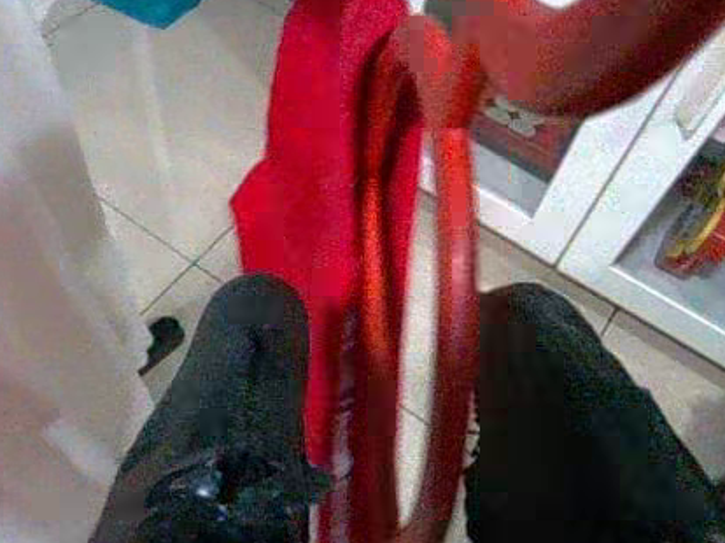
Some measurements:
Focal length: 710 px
* **the surface at <405, 190> farther than the surface at <685, 489> by:** 70 mm.
* **closer to viewer the surface at <543, 195> vs the surface at <631, 405>:** The surface at <631, 405>.
* **the surface at <538, 130>/the surface at <438, 512> closer to camera:** The surface at <438, 512>.
* **dist the surface at <631, 405> to the surface at <543, 195>:** 959 mm.
* **estimated 3D distance, the surface at <265, 324> to the surface at <538, 130>:** 965 mm.
